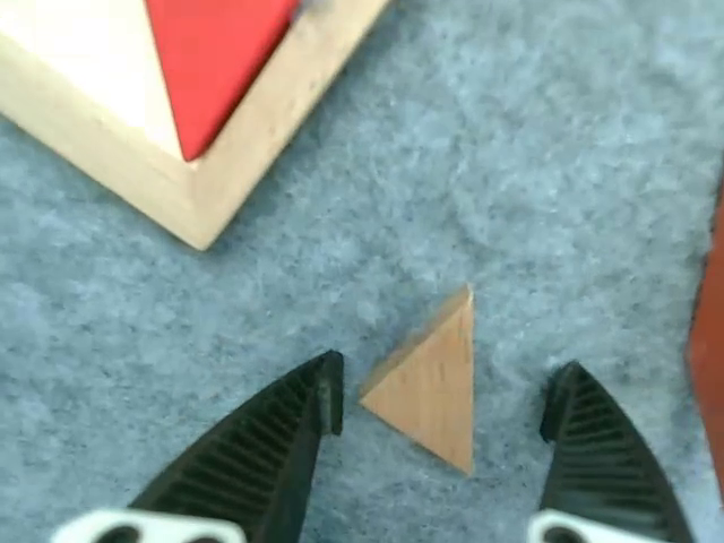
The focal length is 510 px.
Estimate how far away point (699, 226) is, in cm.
10.1
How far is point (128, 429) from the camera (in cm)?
12.5
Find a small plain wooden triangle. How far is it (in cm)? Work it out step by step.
Pixel: (436, 389)
Endpoints: (365, 380), (473, 380)
Size in the image = 473 - 365 = 108 px
Actual size: about 2.4 cm
Depth = focal length * actual size / size in the image = 510 * 2.4 / 108 = 11.3 cm
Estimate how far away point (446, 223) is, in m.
0.102
